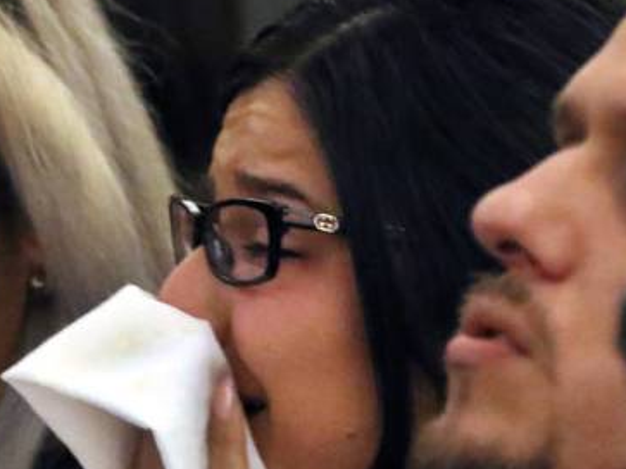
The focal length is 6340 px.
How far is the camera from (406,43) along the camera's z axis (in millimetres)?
5510

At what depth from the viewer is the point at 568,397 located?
4.50 m

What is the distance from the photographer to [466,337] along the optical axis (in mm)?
4647

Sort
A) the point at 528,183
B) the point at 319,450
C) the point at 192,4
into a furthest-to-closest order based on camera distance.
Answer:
the point at 192,4, the point at 319,450, the point at 528,183

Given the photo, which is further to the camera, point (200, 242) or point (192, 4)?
point (192, 4)

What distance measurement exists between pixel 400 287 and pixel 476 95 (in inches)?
7.9

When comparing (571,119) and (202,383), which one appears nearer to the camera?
(571,119)

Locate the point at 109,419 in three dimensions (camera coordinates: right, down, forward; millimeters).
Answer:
(-180, 164, 5598)

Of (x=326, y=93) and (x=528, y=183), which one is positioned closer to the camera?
(x=528, y=183)

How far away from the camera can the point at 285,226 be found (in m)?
5.42

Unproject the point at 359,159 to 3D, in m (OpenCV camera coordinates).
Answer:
(0.04, -0.06, 5.43)

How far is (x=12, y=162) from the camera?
6426 millimetres

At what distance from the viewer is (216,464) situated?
5.53 m

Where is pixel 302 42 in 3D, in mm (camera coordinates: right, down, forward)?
(-9, -170, 5624)

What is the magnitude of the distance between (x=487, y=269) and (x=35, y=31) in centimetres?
132

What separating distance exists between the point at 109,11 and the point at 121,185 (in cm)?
79

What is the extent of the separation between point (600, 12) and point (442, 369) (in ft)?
1.47

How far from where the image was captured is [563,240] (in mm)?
4534

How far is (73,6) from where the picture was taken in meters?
6.71

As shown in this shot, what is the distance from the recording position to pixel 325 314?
5.41 meters

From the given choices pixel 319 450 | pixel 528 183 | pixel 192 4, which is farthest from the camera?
pixel 192 4

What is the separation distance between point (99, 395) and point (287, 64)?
35 centimetres

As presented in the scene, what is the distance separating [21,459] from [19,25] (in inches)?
19.3
